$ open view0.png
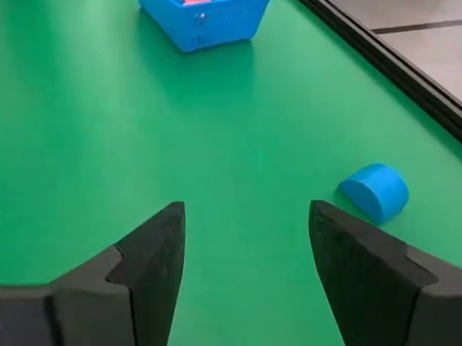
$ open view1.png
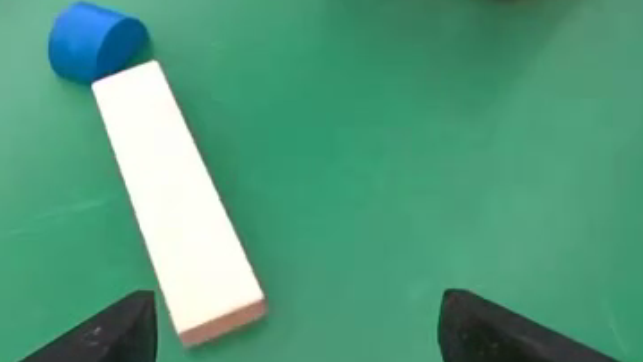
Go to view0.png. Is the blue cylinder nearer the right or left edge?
Right.
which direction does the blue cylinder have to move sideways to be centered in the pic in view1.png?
Right.
